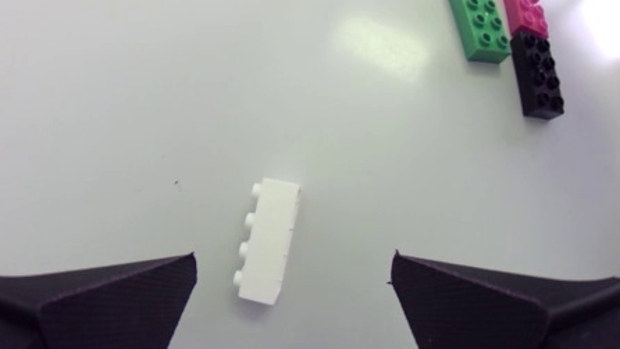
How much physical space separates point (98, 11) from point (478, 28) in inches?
12.27

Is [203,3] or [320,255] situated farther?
[203,3]

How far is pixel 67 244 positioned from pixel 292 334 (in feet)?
0.590

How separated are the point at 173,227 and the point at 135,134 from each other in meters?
0.071

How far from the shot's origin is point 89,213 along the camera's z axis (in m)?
0.187

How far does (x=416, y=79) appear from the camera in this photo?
19.7 centimetres

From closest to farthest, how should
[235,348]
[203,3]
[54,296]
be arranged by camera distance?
1. [54,296]
2. [235,348]
3. [203,3]

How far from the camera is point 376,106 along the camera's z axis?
7.68 inches

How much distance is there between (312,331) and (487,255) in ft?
0.411

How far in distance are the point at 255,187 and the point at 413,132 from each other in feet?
0.342

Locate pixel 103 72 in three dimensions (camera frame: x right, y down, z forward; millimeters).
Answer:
(-160, -81, 200)

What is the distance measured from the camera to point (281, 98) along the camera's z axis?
0.196 m

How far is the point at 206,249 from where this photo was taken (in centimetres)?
18.5

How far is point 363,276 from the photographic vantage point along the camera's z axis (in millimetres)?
183

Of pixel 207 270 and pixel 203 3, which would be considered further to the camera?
pixel 203 3

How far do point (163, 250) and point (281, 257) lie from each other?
0.086m

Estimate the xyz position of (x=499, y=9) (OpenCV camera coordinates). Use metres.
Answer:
(0.164, -0.140, 0.207)

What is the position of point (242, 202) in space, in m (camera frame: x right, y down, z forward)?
(-0.041, 0.017, 0.188)

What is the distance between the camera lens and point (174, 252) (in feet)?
0.604

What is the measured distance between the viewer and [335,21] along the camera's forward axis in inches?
7.98

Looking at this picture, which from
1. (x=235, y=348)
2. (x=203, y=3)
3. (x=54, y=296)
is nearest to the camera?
(x=54, y=296)

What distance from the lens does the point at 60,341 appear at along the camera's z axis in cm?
3.8
